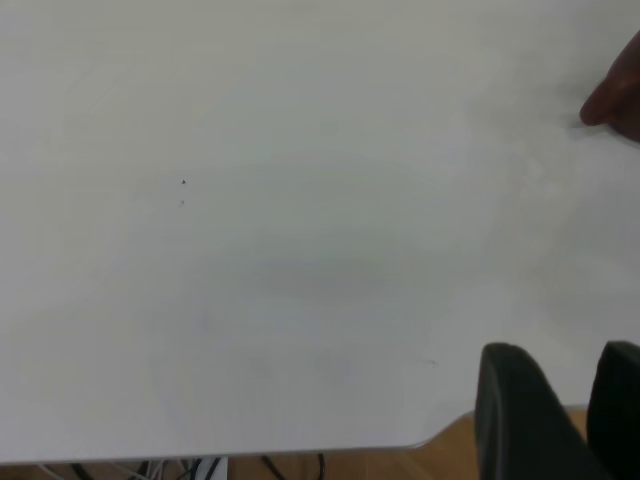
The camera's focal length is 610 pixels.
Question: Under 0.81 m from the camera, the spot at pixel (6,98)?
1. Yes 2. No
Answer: 1. Yes

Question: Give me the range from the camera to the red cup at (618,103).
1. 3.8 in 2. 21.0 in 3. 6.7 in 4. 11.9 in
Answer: 2. 21.0 in

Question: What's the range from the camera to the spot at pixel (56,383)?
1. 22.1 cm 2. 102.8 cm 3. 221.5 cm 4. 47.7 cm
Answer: 4. 47.7 cm

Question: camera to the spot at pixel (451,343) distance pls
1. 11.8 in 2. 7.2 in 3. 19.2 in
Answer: 3. 19.2 in

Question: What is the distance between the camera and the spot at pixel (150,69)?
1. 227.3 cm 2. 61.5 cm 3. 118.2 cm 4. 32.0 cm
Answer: 2. 61.5 cm

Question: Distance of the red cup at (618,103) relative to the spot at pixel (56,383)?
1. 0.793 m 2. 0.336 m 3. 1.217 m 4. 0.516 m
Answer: 4. 0.516 m

